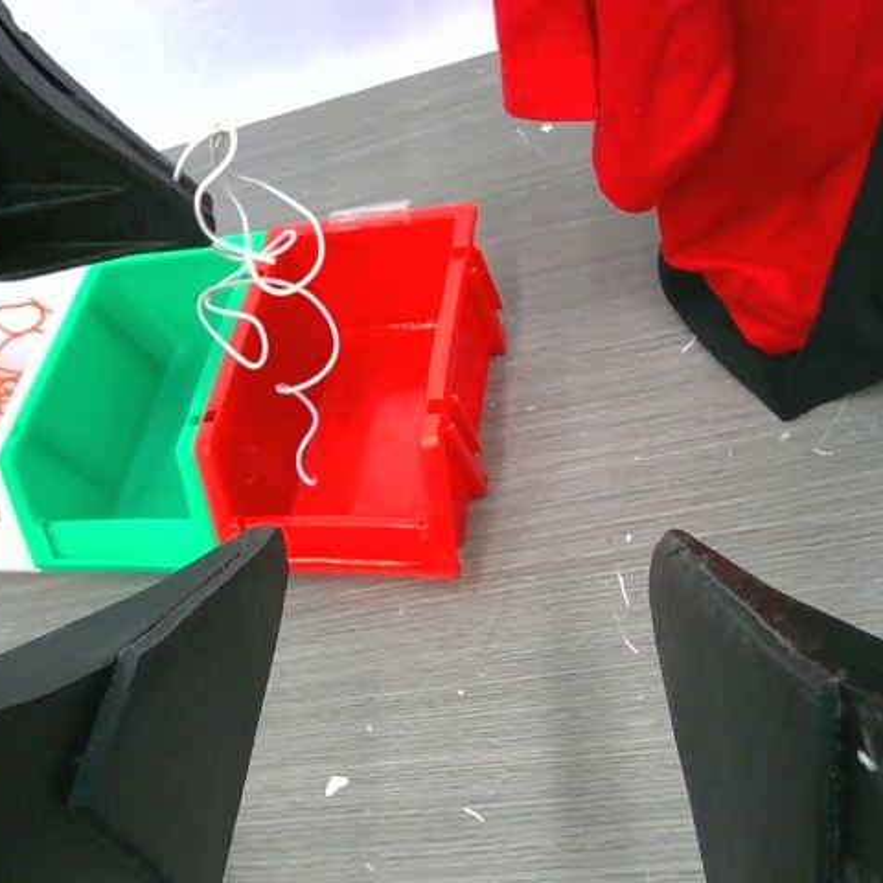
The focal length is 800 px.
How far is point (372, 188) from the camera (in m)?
0.556
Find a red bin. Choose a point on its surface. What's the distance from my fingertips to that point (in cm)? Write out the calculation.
Where the fingertips would meet: at (461, 548), depth ≈ 14.9 cm
Red bin: at (403, 286), depth ≈ 44.4 cm
Ahead = object depth - fingertip depth = 44.4 - 14.9 = 29.5 cm
Right of the fingertips ≈ -3.8 cm
Down from the fingertips ≈ -11.0 cm
Straight-line distance = sqrt(ahead^2 + right^2 + down^2) = sqrt(29.5^2 + (-3.8)^2 + (-11.0)^2) = 31.7 cm
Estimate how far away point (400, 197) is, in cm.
54.2
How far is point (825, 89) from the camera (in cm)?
26.5
